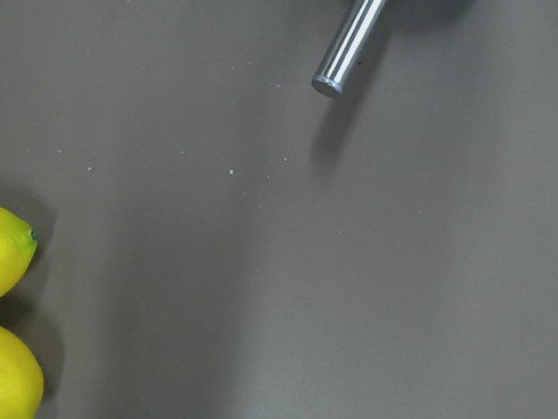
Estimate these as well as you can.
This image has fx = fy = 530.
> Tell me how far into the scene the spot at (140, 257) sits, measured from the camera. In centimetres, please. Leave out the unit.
36.3
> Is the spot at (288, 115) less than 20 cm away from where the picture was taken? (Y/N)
N
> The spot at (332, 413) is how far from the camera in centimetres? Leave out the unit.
35.1
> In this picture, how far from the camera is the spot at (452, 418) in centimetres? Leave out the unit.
34.6
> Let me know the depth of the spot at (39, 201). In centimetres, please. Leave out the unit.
36.9
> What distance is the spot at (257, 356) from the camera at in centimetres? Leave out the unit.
35.6
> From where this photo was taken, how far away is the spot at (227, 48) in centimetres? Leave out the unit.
36.5
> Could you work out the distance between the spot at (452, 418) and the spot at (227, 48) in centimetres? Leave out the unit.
28.9
